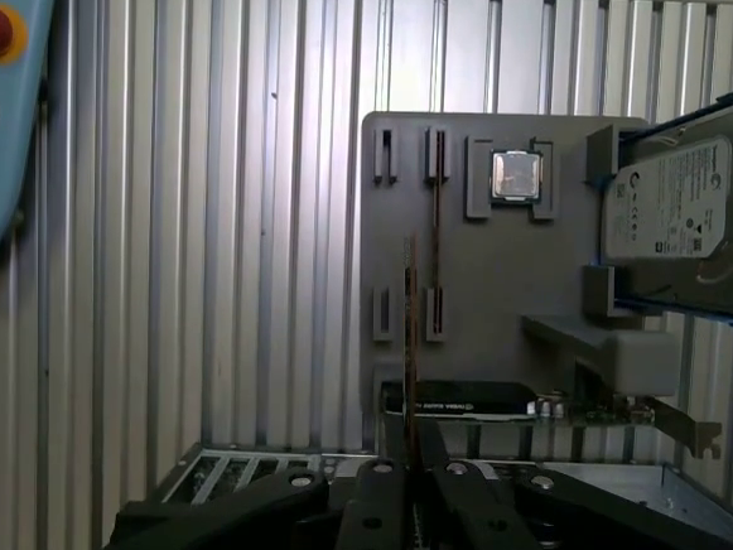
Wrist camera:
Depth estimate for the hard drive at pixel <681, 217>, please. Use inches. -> 11 in.
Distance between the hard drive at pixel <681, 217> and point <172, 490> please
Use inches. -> 13 in.
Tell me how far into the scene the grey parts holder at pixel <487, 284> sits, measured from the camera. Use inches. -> 14 in.
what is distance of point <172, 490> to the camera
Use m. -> 0.29 m.
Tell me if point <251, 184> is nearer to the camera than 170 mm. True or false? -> False.
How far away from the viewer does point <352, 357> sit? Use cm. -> 36 cm.
